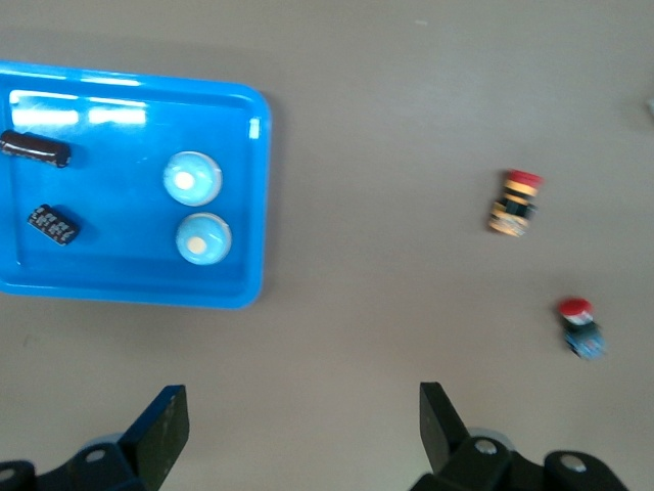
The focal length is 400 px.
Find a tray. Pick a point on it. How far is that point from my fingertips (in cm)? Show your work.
Where the fingertips would meet: pixel (303, 391), depth ≈ 16.4 cm
Tray: pixel (124, 123), depth ≈ 46.4 cm
Forward = object depth - fingertip depth = 46.4 - 16.4 = 30.0 cm
Right of the fingertips ≈ -23.2 cm
Down from the fingertips ≈ -20.6 cm
Distance = √(forward² + right² + down²) = √(30.0² + (-23.2)² + (-20.6)²) = 43.2 cm
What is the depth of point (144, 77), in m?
0.42
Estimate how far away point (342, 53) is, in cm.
45.8
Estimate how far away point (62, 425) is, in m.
0.55
